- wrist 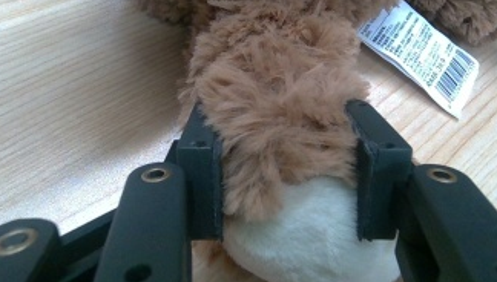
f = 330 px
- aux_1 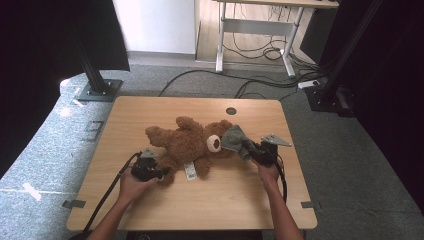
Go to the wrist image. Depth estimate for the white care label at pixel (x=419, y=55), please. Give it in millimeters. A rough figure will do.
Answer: About 151 millimeters from the camera.
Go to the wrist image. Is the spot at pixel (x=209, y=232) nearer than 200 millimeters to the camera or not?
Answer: Yes
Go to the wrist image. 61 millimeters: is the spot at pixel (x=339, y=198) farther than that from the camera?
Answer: Yes
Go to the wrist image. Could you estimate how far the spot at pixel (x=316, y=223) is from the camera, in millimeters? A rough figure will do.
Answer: Somewhere near 80 millimeters.
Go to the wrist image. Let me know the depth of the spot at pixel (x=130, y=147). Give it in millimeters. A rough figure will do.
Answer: About 125 millimeters.
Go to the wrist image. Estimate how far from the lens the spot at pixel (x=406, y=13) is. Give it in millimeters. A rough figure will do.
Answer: I'd estimate 154 millimeters.
